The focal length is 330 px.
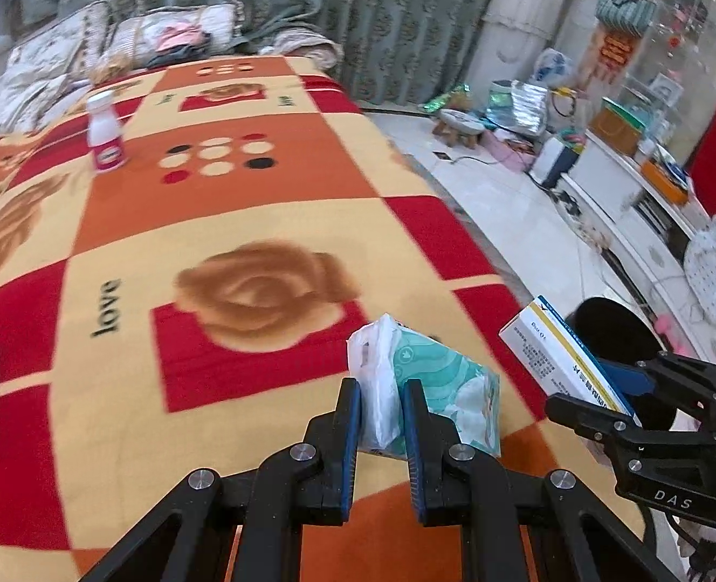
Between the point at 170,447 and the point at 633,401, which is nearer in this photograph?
the point at 633,401

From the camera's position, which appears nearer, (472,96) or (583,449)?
(583,449)

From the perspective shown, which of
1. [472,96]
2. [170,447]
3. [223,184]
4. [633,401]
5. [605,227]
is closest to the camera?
[633,401]

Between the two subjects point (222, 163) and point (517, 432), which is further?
point (222, 163)

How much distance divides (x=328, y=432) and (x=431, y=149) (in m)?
1.85

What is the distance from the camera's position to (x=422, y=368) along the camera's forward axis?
0.404 ft

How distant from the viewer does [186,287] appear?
0.25 meters

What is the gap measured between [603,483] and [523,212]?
4.952ft

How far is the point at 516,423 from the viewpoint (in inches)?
8.47

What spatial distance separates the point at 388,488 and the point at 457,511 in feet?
0.45

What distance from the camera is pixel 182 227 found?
0.941 feet

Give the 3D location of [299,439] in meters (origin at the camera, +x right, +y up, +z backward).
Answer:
(-0.037, -0.091, -0.189)

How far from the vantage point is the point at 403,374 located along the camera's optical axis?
0.12 metres

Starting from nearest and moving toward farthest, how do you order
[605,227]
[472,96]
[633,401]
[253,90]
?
[633,401]
[253,90]
[605,227]
[472,96]

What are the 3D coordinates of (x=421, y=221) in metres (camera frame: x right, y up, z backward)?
(0.068, 0.075, -0.349)

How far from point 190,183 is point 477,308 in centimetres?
33.3

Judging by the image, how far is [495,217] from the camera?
135.7 cm

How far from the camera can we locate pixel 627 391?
0.14m

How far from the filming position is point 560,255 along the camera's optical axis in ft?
4.24

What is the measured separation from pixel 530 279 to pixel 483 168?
2.774 feet

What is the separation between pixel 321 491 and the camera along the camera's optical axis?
6.7 cm

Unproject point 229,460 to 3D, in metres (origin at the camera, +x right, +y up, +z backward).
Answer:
(-0.079, -0.101, -0.172)

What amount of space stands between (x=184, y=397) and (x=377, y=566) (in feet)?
0.53
